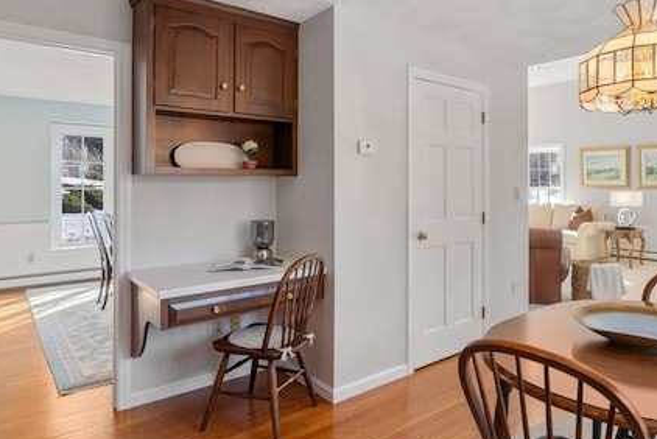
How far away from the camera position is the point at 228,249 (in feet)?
10.6

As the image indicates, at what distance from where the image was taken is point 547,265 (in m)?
4.69

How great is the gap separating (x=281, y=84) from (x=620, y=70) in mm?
2050

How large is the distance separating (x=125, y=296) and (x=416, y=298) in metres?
1.77

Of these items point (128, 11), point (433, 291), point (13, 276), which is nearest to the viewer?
point (128, 11)

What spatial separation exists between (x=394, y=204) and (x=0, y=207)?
5147 millimetres

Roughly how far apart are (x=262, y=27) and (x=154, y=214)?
1.30m

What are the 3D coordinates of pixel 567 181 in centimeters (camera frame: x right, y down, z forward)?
(445, -71, 826)

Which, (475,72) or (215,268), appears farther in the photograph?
(475,72)

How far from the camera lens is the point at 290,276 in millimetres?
2539

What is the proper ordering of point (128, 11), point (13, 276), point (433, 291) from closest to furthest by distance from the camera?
point (128, 11), point (433, 291), point (13, 276)

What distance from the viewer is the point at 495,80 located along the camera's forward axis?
3620mm

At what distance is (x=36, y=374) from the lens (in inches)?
139

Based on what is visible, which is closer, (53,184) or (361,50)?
(361,50)

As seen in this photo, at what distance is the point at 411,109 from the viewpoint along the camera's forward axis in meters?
3.10

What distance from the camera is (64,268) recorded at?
641 centimetres

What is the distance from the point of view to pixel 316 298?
2.81 metres

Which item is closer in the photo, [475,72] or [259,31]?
[259,31]

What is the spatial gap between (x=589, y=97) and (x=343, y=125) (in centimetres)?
144

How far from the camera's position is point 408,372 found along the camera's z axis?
319 cm

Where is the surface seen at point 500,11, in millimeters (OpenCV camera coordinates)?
(1052, -1272, 2717)

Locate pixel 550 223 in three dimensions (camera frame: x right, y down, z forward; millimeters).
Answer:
(3908, 69, 7887)

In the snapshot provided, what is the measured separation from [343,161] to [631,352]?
182 cm
